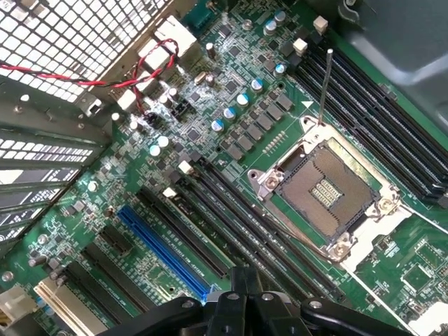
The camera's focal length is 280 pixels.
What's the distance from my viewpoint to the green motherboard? ~20.8 cm.
